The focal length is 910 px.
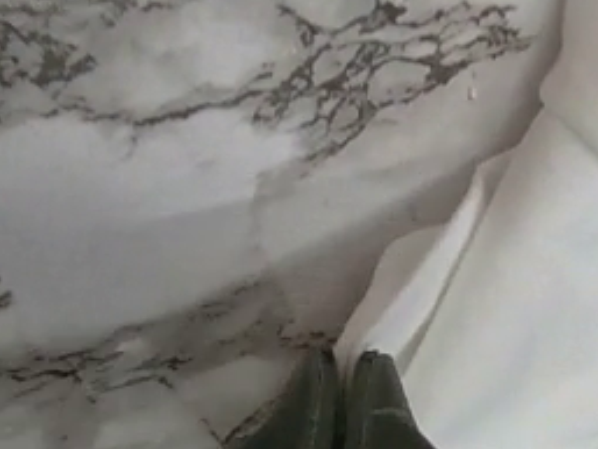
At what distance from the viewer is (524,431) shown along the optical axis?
0.652 ft

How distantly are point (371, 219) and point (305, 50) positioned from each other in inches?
1.49

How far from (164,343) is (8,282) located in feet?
0.101

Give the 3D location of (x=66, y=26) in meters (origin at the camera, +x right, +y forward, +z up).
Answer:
(-0.038, 0.155, 0.032)

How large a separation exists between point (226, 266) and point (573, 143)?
78mm

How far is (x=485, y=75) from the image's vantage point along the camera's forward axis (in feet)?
0.649

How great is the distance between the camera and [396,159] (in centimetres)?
19.1

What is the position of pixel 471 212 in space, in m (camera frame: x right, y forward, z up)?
(0.036, 0.188, 0.002)

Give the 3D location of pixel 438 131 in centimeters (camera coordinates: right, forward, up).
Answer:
(3.0, 19.5, 2.0)

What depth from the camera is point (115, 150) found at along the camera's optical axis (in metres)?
0.163

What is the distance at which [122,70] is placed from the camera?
161 millimetres

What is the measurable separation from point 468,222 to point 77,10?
86mm

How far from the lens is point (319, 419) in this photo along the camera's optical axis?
111mm

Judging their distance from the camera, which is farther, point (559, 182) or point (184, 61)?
point (559, 182)

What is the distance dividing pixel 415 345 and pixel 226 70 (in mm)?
65

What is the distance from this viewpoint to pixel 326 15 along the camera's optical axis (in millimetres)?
177

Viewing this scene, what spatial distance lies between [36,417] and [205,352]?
0.033 metres

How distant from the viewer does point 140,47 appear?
16.2 centimetres

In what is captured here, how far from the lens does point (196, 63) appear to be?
0.167 m

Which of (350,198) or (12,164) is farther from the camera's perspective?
(350,198)
